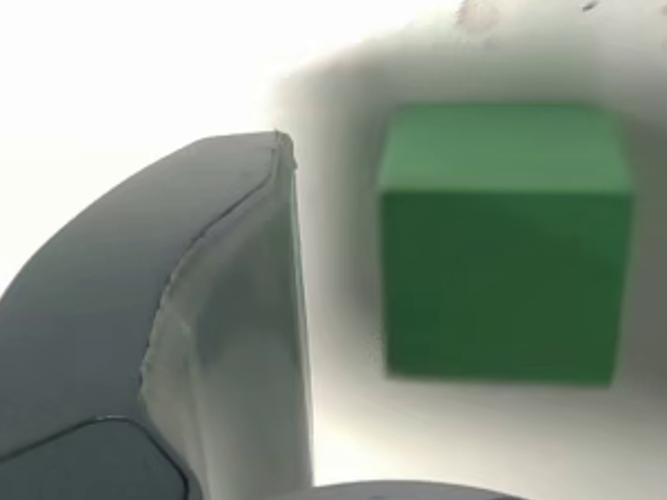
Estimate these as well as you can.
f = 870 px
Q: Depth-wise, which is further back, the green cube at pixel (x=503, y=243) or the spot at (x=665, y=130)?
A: the spot at (x=665, y=130)
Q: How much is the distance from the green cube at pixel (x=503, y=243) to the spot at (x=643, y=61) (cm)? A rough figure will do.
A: roughly 5 cm
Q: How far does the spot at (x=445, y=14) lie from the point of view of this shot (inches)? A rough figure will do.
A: roughly 7 in
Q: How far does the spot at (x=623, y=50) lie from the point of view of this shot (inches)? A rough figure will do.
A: roughly 6 in
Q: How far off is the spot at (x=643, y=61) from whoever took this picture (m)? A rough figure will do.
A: roughly 0.17 m
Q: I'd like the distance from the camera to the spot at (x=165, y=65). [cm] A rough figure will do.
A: roughly 18 cm
